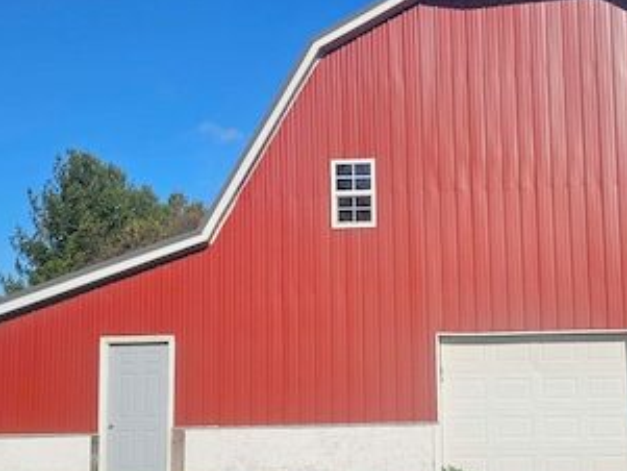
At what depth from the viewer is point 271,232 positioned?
41.0 feet

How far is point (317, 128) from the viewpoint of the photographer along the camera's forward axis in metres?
12.7

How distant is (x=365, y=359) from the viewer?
11.8 m

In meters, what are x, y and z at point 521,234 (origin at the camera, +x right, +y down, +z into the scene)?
(3.27, -0.03, 11.56)

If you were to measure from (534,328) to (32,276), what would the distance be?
113ft

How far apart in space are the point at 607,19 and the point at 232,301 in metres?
7.55

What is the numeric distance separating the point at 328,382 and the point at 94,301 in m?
3.94

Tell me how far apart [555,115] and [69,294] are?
824cm

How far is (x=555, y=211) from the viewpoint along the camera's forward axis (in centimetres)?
1151

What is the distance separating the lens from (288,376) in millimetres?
11932

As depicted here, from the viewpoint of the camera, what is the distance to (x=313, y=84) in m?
12.8

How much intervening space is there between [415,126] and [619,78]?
11.1 feet

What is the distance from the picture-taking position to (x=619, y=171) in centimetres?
1137

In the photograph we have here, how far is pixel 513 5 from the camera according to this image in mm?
12266

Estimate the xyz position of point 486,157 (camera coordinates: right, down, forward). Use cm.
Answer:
(277, -127, 1194)

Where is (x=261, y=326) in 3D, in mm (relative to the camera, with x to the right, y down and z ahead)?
(-791, 1443, 12222)

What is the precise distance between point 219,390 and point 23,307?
3.37 meters

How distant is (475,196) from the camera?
11.9 meters
